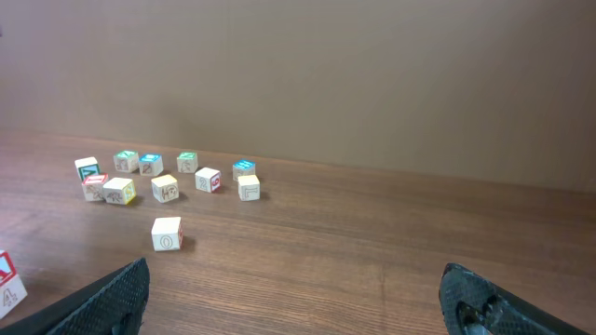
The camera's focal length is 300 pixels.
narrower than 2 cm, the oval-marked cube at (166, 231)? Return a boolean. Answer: false
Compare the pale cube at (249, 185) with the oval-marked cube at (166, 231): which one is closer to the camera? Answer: Looking at the pale cube at (249, 185) and the oval-marked cube at (166, 231), what sits nearer the lens is the oval-marked cube.
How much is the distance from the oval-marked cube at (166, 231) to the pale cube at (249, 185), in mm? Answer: A string stretched from the oval-marked cube at (166, 231) to the pale cube at (249, 185) would measure 153 mm.
